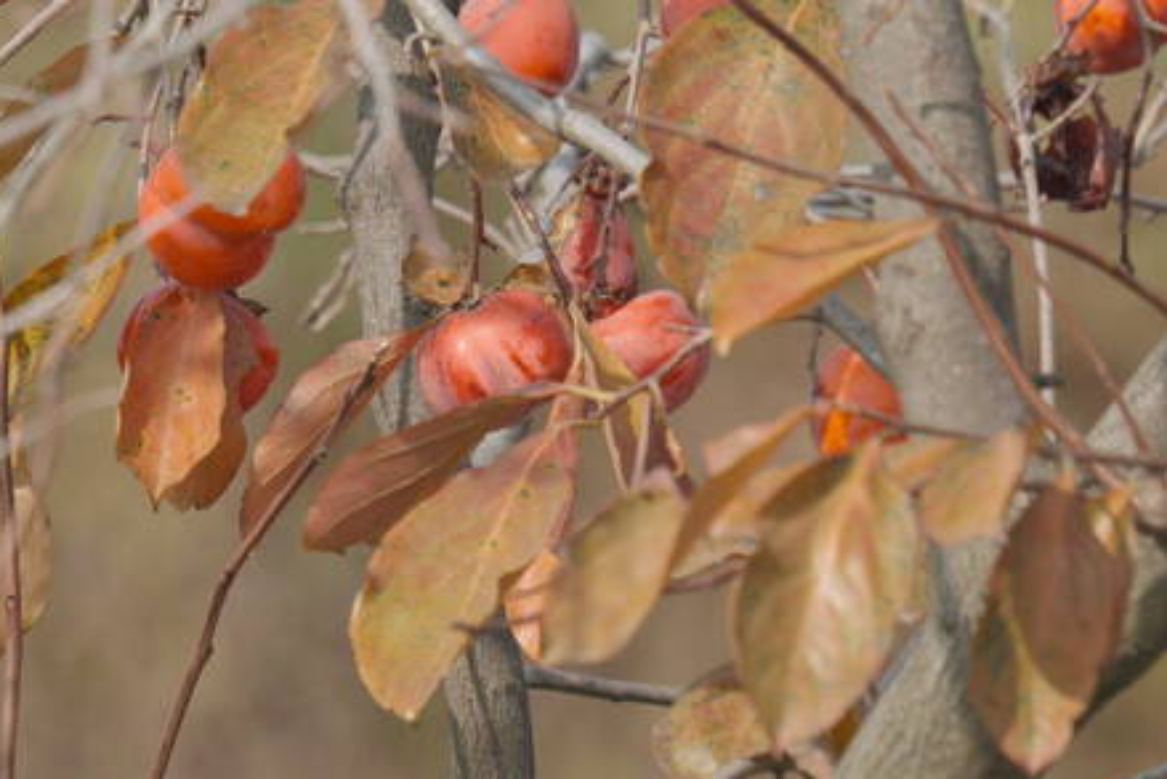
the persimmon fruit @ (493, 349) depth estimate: 106 cm
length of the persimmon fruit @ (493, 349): 5 cm
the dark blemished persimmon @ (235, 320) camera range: 110 cm
